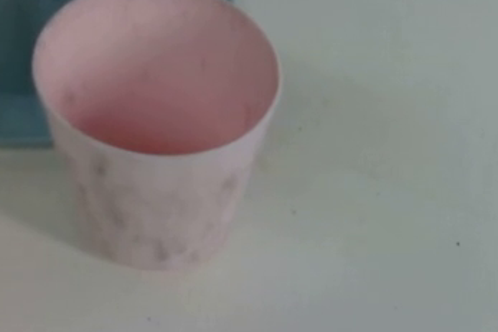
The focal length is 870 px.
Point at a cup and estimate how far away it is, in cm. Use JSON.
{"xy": [158, 78], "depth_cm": 32.7}
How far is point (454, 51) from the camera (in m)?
0.445
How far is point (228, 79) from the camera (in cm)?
31.8
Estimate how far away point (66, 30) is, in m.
0.285
